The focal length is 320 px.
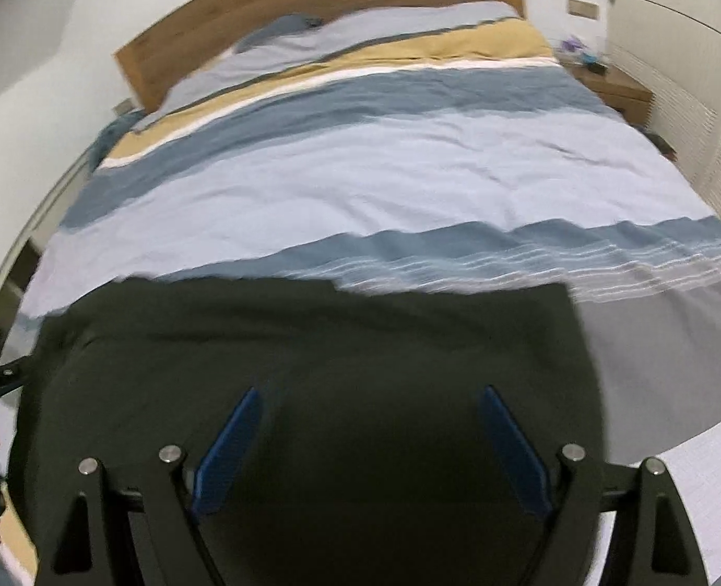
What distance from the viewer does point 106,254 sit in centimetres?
52.1

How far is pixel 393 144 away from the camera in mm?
452

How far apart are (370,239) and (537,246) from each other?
0.569 feet

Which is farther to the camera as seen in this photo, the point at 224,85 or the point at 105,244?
the point at 224,85

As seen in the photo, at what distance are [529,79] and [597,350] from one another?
68.4cm

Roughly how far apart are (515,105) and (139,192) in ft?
2.856

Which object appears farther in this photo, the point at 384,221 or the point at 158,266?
the point at 158,266

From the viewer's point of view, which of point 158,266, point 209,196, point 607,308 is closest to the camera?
point 607,308

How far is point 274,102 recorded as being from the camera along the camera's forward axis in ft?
2.381

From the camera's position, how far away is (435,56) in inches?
28.89

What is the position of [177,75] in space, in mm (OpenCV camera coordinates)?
(-889, -1049, 1094)

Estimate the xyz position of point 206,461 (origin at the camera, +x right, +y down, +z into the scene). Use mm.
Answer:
(-40, 43, 68)

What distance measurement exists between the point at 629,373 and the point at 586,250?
13.3 centimetres

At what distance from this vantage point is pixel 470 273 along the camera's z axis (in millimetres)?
283

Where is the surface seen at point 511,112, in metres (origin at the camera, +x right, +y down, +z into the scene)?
(0.267, -0.325, 0.463)

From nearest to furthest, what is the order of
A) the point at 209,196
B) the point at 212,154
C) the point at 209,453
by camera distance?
the point at 209,453
the point at 209,196
the point at 212,154

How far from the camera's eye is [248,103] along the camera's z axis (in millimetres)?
785

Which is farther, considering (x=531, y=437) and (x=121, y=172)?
(x=121, y=172)

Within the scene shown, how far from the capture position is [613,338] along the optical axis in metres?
0.210

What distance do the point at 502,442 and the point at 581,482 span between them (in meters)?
0.035

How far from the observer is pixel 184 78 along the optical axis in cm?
104.5

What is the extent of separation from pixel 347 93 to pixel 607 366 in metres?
0.719

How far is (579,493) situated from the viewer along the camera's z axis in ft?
0.165
